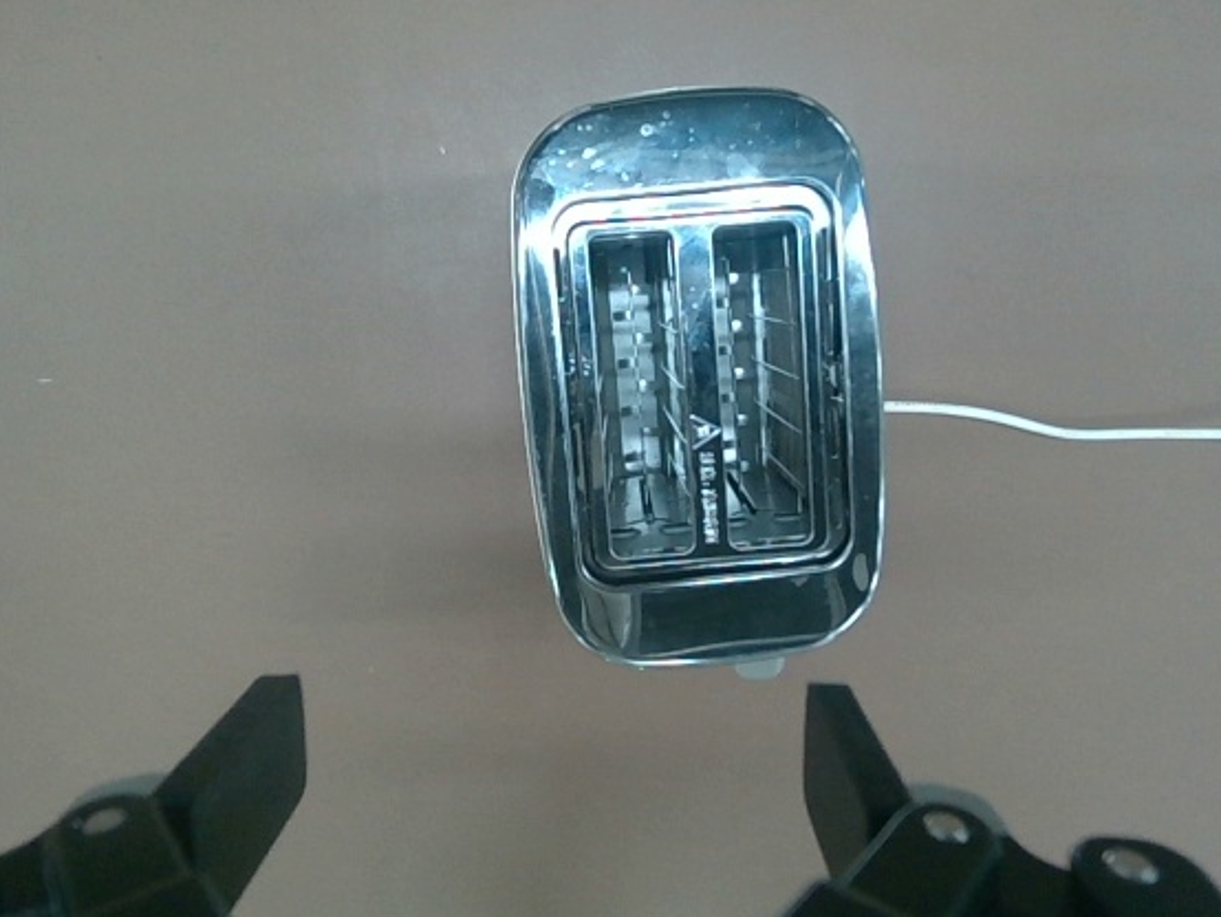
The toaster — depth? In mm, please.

approximately 350 mm

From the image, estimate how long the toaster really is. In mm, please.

approximately 247 mm

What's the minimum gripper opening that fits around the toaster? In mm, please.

approximately 153 mm

